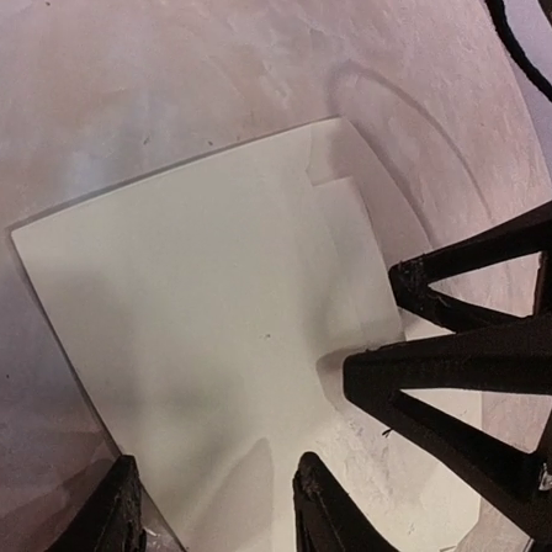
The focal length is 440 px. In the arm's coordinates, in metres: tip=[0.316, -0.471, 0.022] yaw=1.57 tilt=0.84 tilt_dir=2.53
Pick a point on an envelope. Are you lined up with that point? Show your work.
Envelope: pixel (201, 287)
Spot straight below the gripper: (190, 461)
Error right in the image ~ 0.004 m
Error up in the image ~ 0.046 m
Image right, in the arm's axes = (cos(yaw), sin(yaw)) = (cos(1.57), sin(1.57)) = (0.001, 1.000)
Image up, in the arm's axes = (-sin(yaw), cos(yaw)) = (-1.000, 0.001)
Move = error right * image right + error up * image up = 0.004 * (0.001, 1.000) + 0.046 * (-1.000, 0.001) = (-0.046, 0.004) m
Target = tip + move = (0.316, -0.471) + (-0.046, 0.004) = (0.270, -0.467) m
Distance to move = sqrt((-0.046)**2 + 0.004**2) = 0.046 m
Lined up (within 0.02 m)? 0.046 >= 0.02, so no
